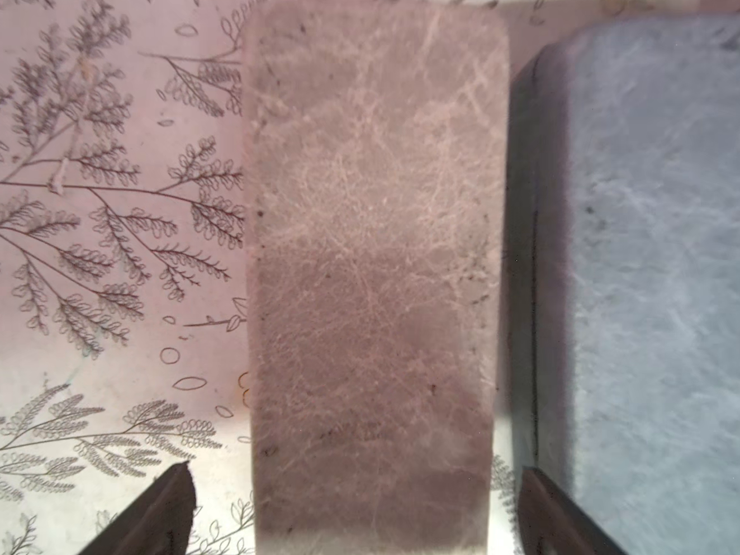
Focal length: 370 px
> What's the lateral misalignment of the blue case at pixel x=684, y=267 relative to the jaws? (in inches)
3.2 inches to the right
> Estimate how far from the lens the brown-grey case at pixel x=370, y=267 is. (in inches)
3.7 inches
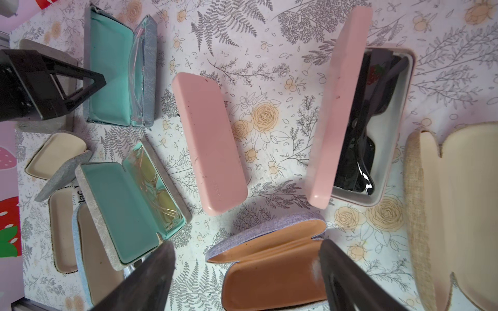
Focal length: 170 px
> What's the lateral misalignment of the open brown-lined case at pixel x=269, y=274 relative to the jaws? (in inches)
1.2 inches to the right
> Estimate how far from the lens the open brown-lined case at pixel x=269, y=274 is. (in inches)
8.9 inches
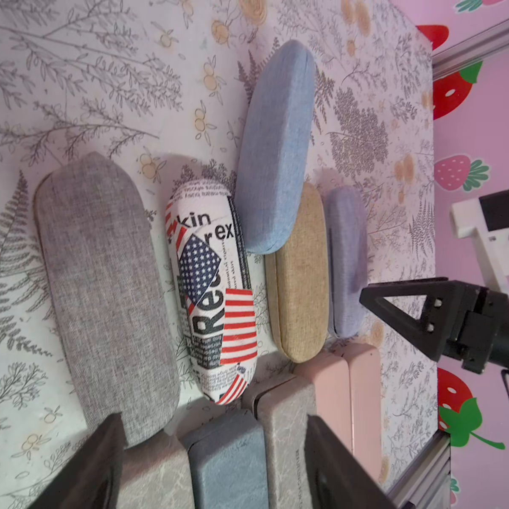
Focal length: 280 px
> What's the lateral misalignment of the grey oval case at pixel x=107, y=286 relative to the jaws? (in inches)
2.5 inches to the left
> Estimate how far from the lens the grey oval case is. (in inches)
6.2 inches
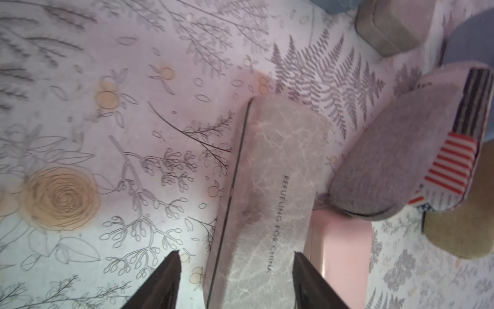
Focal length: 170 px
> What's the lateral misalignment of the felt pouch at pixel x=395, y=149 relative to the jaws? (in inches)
5.5 inches to the right
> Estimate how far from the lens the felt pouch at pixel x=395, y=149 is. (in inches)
6.1 inches
